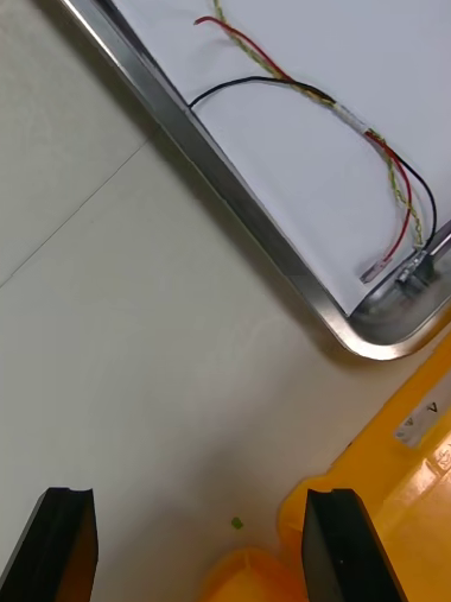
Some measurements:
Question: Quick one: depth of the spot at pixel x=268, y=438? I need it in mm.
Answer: It's about 280mm away.

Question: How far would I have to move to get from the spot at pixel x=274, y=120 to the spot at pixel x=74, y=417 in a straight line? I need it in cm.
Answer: I'd say 19.4cm.

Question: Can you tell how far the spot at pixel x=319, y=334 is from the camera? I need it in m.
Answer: I'd estimate 0.280m.

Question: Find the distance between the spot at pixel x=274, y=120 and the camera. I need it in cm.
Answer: It's roughly 25.4cm from the lens.

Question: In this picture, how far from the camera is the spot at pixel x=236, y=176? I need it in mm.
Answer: The spot at pixel x=236, y=176 sits about 243mm away.

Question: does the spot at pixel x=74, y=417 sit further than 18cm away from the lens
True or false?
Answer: True

